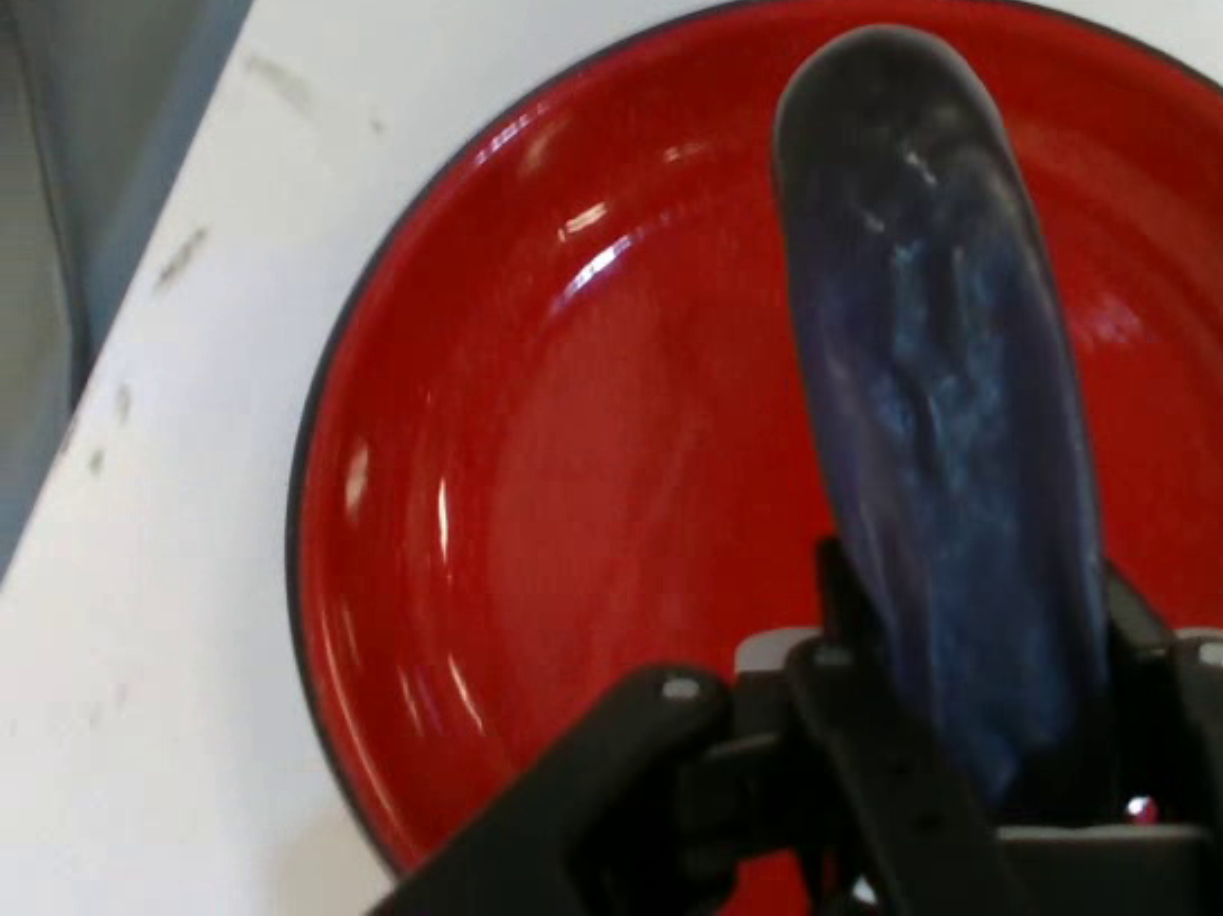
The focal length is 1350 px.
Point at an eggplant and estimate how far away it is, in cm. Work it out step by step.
Position in the image: (953, 449)
Edge pixels: (817, 455), (1083, 402)
Apparent span = √((1083 − 817)² + (455 − 402)²) = 271 px
Actual span ≈ 3.1 cm
Distance = focal length × actual span ÷ apparent span = 1350 × 3.1 ÷ 271 = 15.4 cm
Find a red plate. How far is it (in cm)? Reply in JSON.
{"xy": [563, 516], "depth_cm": 31.7}
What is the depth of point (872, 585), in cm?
15.4
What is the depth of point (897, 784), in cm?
10.9
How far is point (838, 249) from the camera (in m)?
0.155
